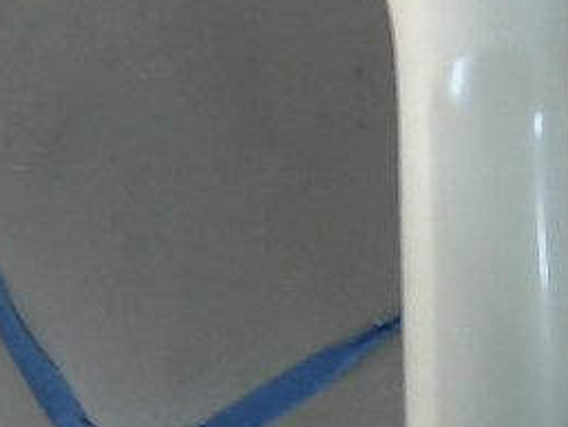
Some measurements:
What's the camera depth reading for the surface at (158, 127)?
303 mm

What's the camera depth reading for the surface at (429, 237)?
123 mm

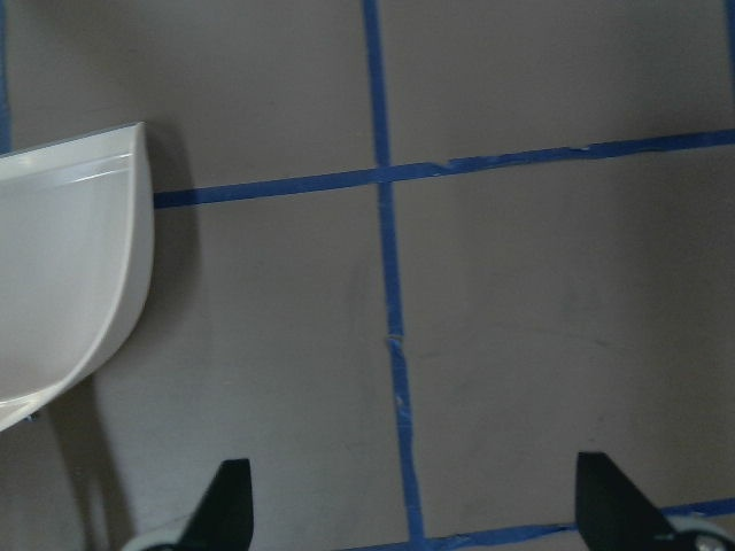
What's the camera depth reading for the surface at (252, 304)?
364 mm

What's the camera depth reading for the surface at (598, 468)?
133 mm

